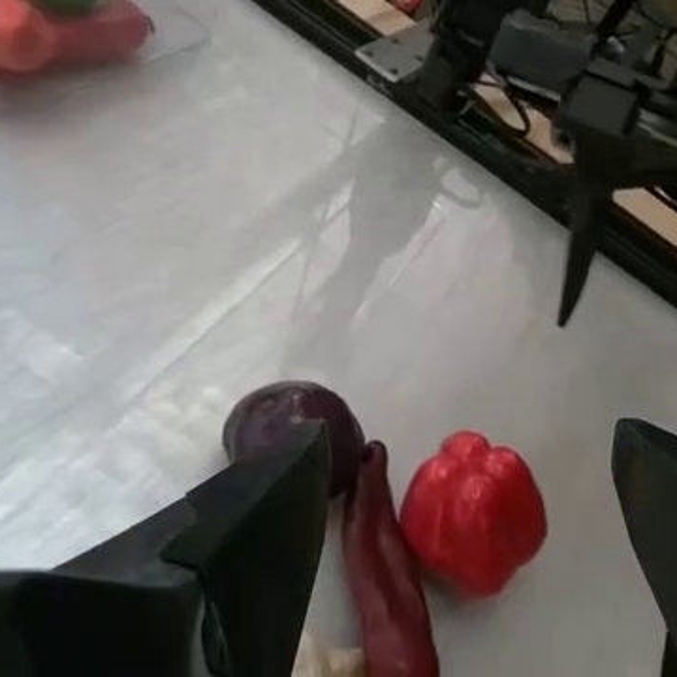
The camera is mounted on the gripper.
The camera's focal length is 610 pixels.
the red bell pepper located at (471, 512) span across - 8cm
distance camera to the red bell pepper located at (471, 512) - 28cm
